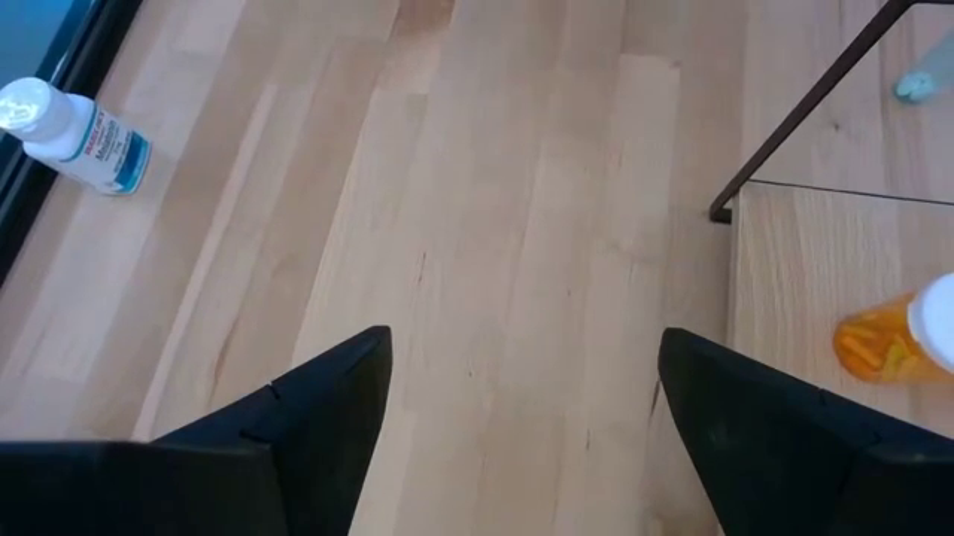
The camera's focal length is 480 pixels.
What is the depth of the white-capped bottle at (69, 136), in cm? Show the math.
True size ~ 5.4 cm
Edges: (54, 169), (88, 100)
Size in the image = sqrt((88 - 54)**2 + (169 - 100)**2) = 77 px
Distance = focal length * true size / size in the image = 480 * 5.4 / 77 = 33.7 cm
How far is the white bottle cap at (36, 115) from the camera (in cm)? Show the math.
True size ~ 4.0 cm
Edges: (36, 79), (36, 140)
Size in the image = 140 - 79 = 61 px
Distance = focal length * true size / size in the image = 480 * 4.0 / 61 = 31.5 cm
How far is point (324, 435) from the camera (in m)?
0.074
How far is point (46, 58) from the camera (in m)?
0.414
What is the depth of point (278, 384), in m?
0.077
